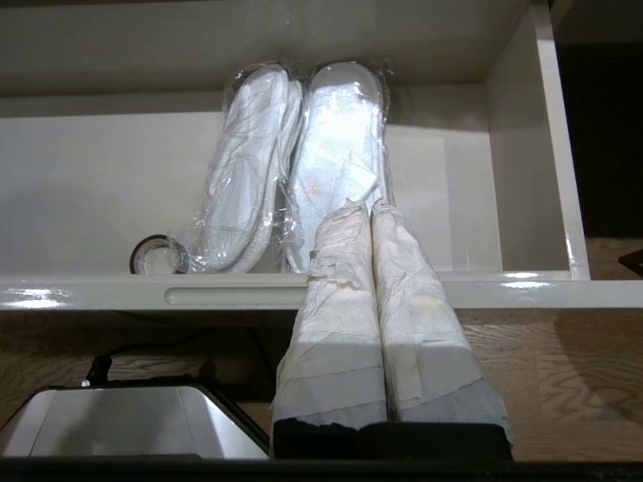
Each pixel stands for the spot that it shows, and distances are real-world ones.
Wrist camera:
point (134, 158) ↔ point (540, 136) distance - 47.0cm
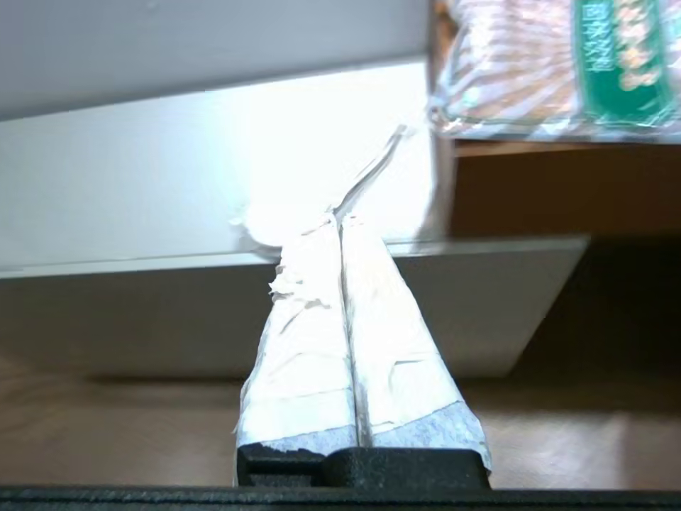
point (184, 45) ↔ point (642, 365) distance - 113.9cm
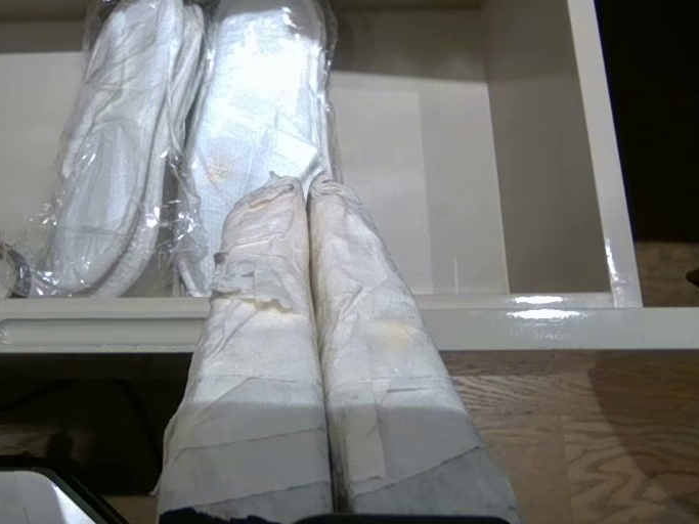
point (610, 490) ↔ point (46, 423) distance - 74.0cm
